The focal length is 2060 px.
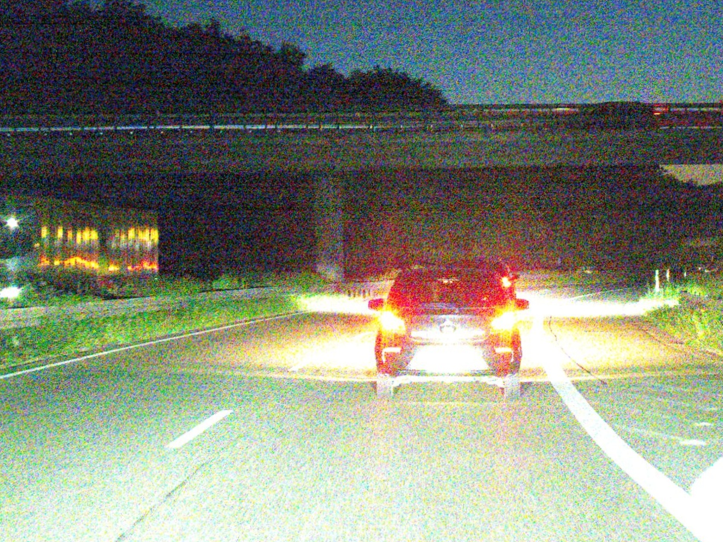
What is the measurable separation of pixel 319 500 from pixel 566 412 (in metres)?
7.96

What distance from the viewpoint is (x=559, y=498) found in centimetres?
1307

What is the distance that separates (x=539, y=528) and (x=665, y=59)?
23066 mm

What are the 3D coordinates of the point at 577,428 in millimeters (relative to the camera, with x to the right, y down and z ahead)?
(1974, 1427, 18827)

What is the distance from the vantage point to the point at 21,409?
20387 mm

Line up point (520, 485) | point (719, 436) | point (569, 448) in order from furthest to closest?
point (719, 436) > point (569, 448) > point (520, 485)

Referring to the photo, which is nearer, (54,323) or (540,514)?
(540,514)

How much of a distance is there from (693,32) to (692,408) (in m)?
13.3

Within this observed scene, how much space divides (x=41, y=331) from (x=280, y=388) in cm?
1039

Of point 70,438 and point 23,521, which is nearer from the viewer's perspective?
point 23,521

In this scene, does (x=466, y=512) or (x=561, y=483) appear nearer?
(x=466, y=512)

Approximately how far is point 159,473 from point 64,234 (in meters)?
52.6

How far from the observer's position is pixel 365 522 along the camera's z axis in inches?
468

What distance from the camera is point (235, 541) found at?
1114 cm

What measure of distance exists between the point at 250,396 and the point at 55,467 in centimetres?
778

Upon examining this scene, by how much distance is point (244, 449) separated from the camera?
16347 mm

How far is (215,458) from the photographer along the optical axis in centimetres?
1567

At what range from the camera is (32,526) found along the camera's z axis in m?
11.5

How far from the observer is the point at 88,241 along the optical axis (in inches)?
2722

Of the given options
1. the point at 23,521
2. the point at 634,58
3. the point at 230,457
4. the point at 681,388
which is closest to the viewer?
the point at 23,521

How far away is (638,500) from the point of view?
43.3 feet

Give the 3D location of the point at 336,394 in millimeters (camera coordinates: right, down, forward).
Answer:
(-279, 1380, 23146)

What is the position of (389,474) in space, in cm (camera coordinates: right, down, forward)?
(20, 144, 1464)
